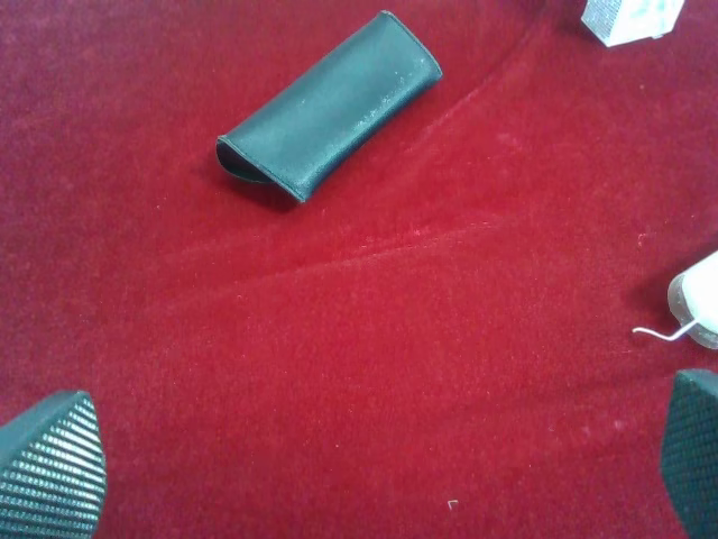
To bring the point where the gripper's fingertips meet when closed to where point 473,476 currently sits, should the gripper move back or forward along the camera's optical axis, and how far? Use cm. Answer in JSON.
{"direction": "forward", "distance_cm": 23.8}

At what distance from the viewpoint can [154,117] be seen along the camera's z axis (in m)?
0.50

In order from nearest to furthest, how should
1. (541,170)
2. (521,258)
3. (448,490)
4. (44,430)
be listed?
(44,430) < (448,490) < (521,258) < (541,170)

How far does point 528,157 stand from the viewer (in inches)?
19.46

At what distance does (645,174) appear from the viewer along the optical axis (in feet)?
1.60

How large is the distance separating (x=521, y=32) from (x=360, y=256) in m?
0.27

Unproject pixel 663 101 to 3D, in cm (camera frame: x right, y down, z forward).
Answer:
(23.2, -13.0, 53.3)

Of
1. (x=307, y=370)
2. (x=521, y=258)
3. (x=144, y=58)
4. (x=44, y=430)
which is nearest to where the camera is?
(x=44, y=430)

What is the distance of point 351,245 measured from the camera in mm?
443

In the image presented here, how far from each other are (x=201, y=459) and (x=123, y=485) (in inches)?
1.55

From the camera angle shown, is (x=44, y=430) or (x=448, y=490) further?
(x=448, y=490)

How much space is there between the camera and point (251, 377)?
1.269ft

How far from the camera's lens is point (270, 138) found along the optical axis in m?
0.45

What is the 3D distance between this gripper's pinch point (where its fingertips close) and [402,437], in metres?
0.26

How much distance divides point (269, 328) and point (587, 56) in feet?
1.16

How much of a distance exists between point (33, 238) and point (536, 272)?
1.049 feet

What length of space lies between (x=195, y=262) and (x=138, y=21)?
0.830ft

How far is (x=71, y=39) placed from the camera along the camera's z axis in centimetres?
55.0

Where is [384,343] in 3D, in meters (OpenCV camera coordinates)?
(0.013, 0.043, 0.402)

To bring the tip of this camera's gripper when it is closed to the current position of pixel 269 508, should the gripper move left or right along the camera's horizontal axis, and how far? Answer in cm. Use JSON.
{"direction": "left", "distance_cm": 5.0}

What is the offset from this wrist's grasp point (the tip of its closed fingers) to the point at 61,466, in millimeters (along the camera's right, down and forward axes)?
(-50, 2, -15)

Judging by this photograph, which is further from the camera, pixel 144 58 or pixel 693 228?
pixel 144 58

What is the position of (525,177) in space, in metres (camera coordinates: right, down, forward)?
(0.115, -0.065, 0.483)

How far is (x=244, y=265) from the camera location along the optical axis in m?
0.43

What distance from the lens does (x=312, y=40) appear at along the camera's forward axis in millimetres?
561

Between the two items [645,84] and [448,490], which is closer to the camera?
[448,490]

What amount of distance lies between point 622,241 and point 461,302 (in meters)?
0.12
